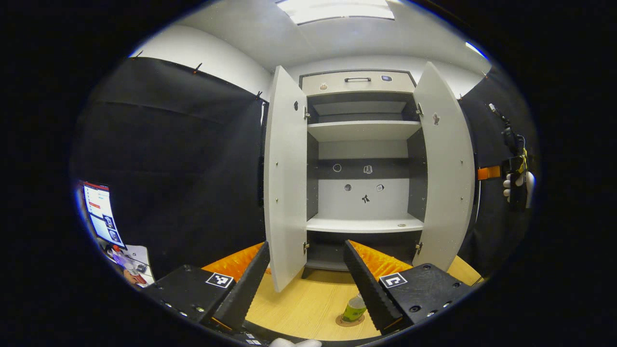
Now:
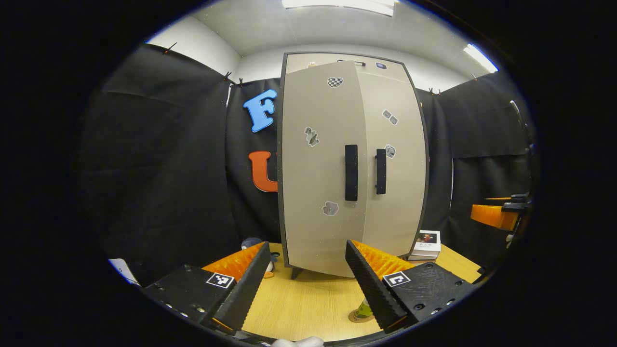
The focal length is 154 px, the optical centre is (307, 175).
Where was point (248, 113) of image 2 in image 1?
hidden
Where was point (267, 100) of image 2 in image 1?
hidden
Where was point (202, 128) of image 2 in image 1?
[239, 143]
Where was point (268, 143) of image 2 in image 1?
hidden
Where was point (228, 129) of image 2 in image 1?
[263, 144]
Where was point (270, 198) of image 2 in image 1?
hidden
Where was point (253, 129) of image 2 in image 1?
hidden
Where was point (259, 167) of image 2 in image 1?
hidden
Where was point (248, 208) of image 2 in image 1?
hidden
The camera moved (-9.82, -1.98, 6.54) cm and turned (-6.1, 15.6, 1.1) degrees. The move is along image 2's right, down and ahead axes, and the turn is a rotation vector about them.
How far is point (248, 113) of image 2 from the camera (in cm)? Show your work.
Same point in image 1: hidden, so can't triangulate
Depth by eye ~ 100.3 cm
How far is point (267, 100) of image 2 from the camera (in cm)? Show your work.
Same point in image 1: hidden, so can't triangulate
Depth by eye ~ 97.9 cm
